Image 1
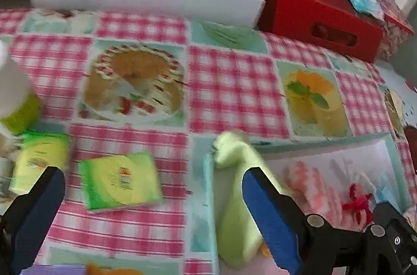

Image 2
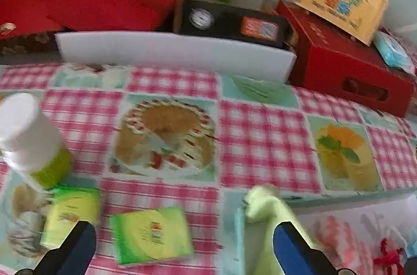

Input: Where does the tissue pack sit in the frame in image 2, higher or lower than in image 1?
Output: lower
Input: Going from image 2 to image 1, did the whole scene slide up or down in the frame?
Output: up
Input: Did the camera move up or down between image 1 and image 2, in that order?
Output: up
